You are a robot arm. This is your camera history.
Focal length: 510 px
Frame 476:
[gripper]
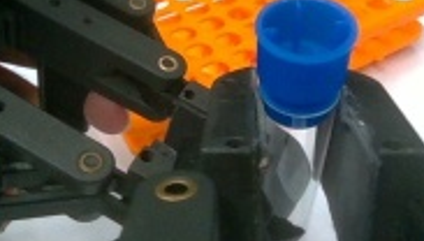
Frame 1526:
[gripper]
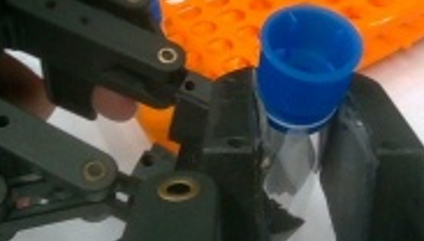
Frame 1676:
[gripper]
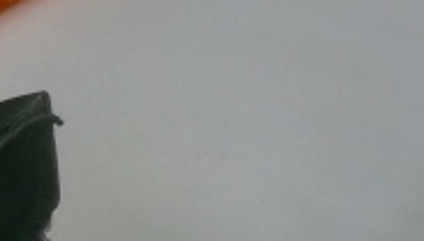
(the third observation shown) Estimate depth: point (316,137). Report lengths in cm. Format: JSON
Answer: {"answer_cm": 28.6}
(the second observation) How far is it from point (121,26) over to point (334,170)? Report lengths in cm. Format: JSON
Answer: {"answer_cm": 7.5}
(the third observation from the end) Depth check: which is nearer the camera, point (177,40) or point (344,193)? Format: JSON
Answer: {"answer": "point (344,193)"}
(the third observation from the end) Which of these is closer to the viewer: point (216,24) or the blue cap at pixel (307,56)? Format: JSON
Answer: {"answer": "blue cap at pixel (307,56)"}
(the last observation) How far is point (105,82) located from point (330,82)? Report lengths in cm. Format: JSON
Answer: {"answer_cm": 14.8}
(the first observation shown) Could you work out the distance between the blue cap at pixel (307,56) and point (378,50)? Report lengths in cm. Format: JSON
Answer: {"answer_cm": 31.3}
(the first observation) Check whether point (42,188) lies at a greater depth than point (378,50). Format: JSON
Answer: {"answer": false}
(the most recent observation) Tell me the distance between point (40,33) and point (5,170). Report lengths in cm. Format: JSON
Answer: {"answer_cm": 34.3}
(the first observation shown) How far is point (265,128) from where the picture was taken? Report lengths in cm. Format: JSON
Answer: {"answer_cm": 8.3}
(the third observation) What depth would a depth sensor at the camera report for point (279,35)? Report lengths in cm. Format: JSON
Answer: {"answer_cm": 35.9}
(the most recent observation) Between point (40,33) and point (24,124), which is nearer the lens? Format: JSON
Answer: {"answer": "point (24,124)"}
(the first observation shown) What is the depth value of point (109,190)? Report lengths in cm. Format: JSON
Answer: {"answer_cm": 11.7}
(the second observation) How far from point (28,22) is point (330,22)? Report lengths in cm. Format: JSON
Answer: {"answer_cm": 9.1}
